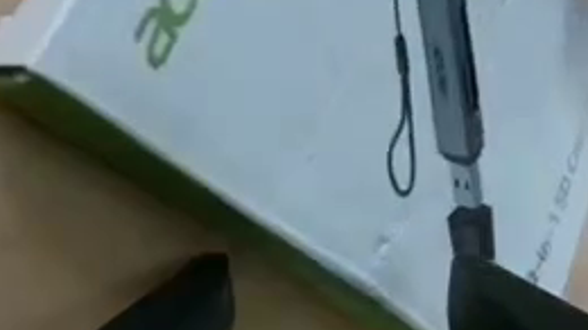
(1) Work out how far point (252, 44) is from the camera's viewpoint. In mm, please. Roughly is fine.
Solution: 99 millimetres
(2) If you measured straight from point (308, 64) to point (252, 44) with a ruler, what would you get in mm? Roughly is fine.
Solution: 10 millimetres
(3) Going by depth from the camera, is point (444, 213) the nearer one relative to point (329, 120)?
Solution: No
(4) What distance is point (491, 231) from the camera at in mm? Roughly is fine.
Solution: 144 millimetres
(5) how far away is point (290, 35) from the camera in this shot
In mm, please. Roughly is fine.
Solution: 104 millimetres
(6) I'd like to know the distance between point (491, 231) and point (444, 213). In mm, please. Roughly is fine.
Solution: 15 millimetres
